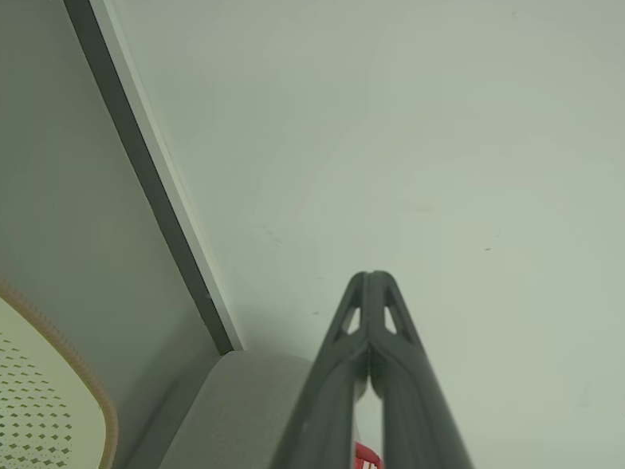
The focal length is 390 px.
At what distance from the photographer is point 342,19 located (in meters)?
0.52

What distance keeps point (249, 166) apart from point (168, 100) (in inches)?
5.68

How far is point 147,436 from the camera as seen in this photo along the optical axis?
0.66 meters

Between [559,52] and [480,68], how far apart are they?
93 millimetres

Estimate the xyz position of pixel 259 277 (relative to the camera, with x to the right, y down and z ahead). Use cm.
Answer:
(-9.5, 8.2, 73.3)

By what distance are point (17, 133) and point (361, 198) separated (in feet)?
1.52

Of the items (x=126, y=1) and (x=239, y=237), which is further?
(x=239, y=237)

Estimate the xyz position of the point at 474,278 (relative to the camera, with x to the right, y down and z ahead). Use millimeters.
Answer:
(263, 70, 588)

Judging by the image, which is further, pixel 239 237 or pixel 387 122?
pixel 239 237

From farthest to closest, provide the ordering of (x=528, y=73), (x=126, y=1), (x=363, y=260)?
(x=363, y=260) > (x=126, y=1) > (x=528, y=73)

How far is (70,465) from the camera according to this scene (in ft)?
1.33

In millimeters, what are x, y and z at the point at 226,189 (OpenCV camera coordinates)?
(-136, -72, 657)

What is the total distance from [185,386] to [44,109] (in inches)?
19.67

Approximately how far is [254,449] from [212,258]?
337 mm

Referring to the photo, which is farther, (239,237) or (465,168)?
(239,237)

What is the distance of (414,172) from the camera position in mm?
564

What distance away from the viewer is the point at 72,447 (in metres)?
0.41

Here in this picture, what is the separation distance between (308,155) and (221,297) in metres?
0.34

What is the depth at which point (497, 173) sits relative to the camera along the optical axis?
0.51 metres

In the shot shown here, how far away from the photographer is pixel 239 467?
1.733 ft

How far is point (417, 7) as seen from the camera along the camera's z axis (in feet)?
1.59

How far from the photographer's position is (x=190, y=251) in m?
0.73

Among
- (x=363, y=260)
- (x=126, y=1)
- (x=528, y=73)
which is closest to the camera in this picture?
(x=528, y=73)
